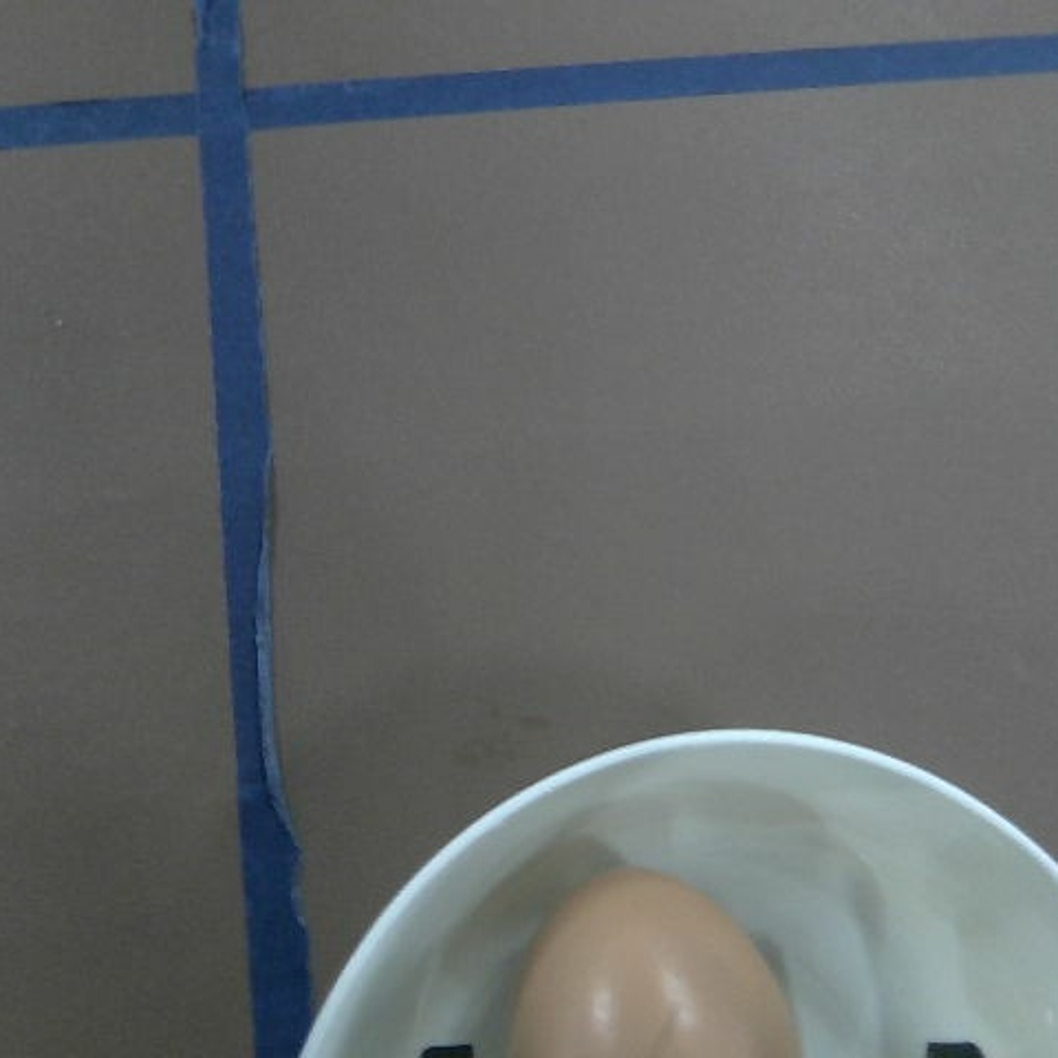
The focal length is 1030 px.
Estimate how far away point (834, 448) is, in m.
0.208
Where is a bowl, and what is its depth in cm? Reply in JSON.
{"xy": [979, 882], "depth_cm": 16.5}
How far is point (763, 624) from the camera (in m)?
0.197
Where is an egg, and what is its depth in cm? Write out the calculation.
Position in the image: (649, 979)
Edge pixels: (527, 962), (770, 962)
Span in pixels = 770 − 527 = 243 px
Actual span ≈ 3.8 cm
Distance from the camera = focal length × actual span / span in pixels = 1030 × 3.8 / 243 = 16.1 cm
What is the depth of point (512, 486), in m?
0.199
